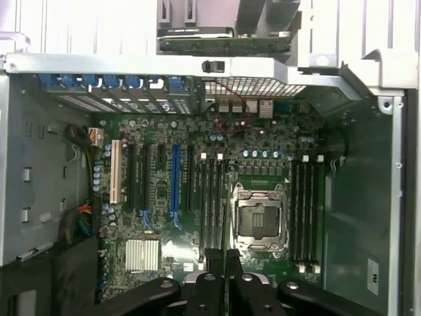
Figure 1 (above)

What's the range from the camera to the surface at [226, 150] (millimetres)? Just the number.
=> 361
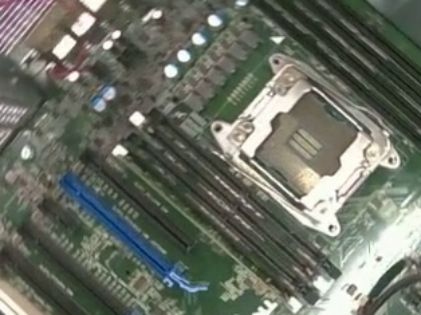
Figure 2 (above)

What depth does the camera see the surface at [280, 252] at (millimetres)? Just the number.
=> 327
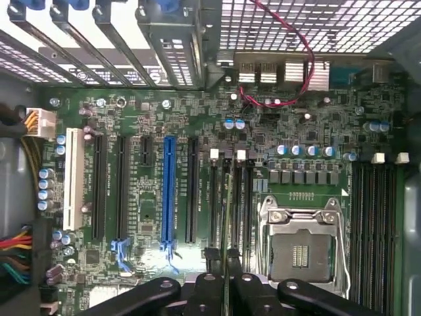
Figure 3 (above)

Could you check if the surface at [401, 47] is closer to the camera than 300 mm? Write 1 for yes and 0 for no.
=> 1
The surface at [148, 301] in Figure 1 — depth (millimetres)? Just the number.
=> 83
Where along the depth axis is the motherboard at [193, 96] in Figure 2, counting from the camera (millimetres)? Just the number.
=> 327
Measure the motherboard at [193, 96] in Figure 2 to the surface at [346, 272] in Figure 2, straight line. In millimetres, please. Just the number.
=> 144
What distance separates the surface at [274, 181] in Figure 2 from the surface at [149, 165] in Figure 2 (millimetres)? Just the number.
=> 79
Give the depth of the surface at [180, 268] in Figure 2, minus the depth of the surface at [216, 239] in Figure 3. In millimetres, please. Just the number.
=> 107
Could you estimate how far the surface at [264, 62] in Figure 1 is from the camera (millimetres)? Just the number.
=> 211
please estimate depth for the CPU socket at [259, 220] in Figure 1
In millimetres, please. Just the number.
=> 357
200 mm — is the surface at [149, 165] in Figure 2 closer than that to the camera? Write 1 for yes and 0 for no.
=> 0
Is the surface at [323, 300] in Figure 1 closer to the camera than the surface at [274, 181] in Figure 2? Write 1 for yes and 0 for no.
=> 1
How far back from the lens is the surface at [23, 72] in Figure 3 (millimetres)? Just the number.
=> 195
